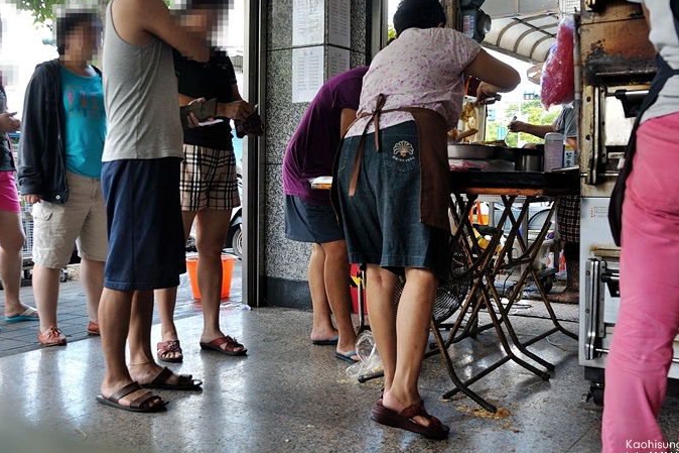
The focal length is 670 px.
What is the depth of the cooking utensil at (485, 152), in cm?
320.3
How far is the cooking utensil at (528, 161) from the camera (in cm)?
360.4
